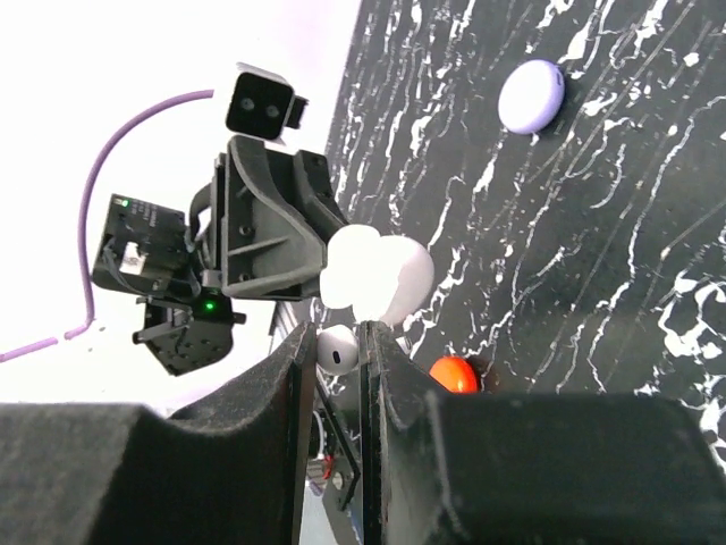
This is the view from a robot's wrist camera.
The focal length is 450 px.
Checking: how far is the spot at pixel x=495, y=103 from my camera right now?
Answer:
Approximately 36.1 cm.
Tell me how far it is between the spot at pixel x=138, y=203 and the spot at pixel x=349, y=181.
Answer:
Approximately 33.5 cm.
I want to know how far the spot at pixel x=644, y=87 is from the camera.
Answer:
Approximately 25.1 cm.
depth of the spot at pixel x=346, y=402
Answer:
Approximately 56.4 cm.
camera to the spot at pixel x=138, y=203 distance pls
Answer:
Approximately 31.0 cm.
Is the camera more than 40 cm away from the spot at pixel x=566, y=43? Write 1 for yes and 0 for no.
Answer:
0
